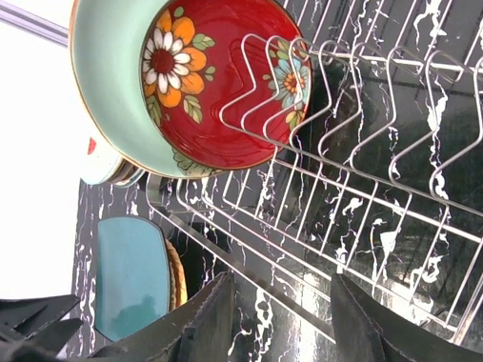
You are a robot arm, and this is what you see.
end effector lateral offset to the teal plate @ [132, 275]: left: 21 cm
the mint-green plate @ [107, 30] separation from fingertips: 25 cm
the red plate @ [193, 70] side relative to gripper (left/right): left
